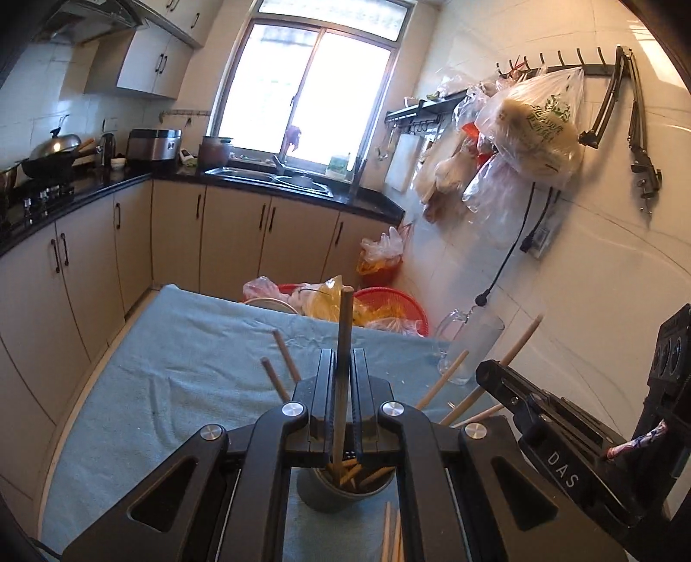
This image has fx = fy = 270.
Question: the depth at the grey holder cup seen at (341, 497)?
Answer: 18.3 cm.

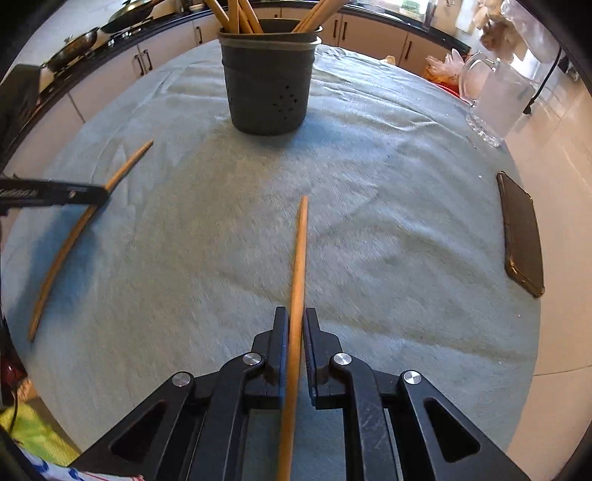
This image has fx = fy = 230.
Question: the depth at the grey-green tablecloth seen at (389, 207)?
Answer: 15.9 cm.

